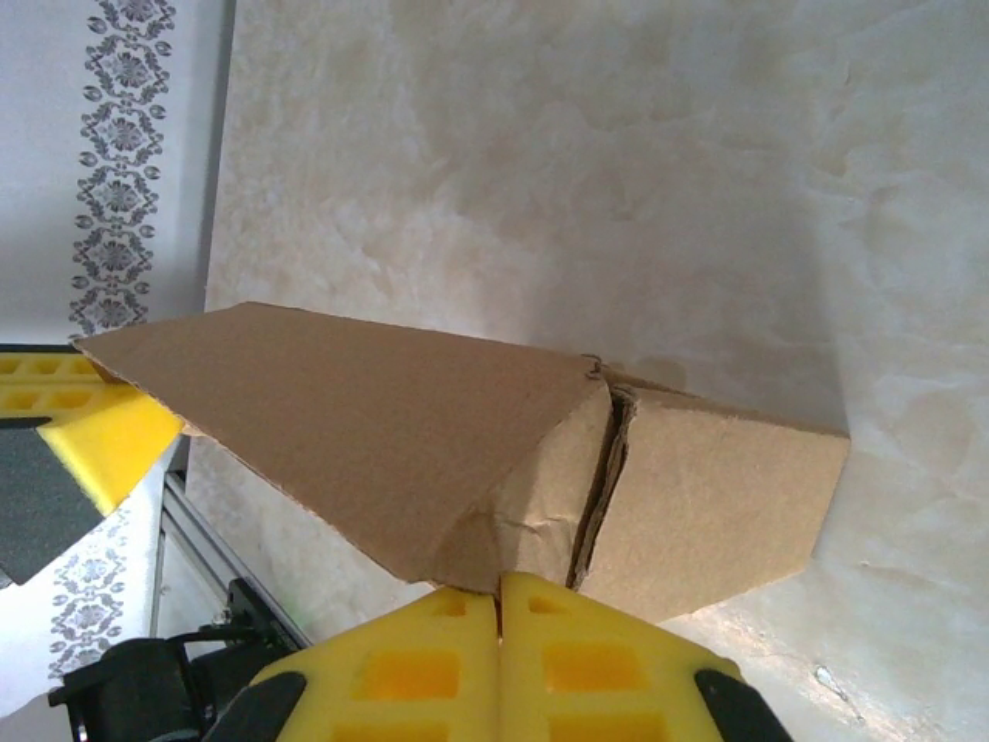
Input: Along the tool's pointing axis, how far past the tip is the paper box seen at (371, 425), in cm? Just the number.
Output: 2.1
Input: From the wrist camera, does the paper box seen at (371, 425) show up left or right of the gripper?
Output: left
